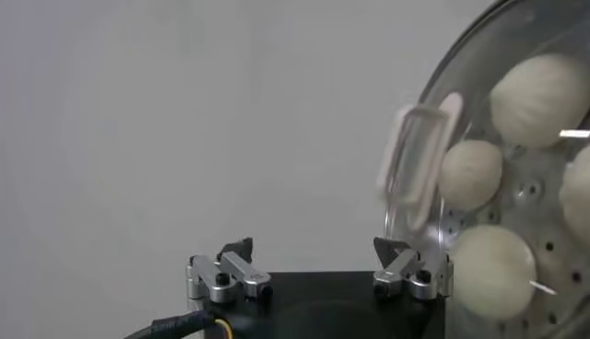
What's the additional depth of pixel (383, 87) compared with the white handle @ (419, 152)?
A. 19.9 cm
B. 68.1 cm
C. 36.8 cm
=> A. 19.9 cm
What's the additional depth of pixel (147, 157) compared with pixel (396, 231)?
A. 40.1 cm
B. 5.0 cm
C. 10.1 cm
D. 20.1 cm
=> D. 20.1 cm
What's the additional depth of pixel (464, 229) compared with pixel (476, 252)?
A. 8.3 cm
B. 36.8 cm
C. 17.4 cm
D. 77.8 cm
=> A. 8.3 cm
What's the additional depth of pixel (450, 178) compared with pixel (575, 28)?
A. 26.2 cm
B. 11.5 cm
C. 7.6 cm
D. 17.4 cm
=> C. 7.6 cm
Checking: how far is pixel (383, 87) from the white handle @ (419, 152)?
A. 24.2 cm
B. 43.2 cm
=> A. 24.2 cm
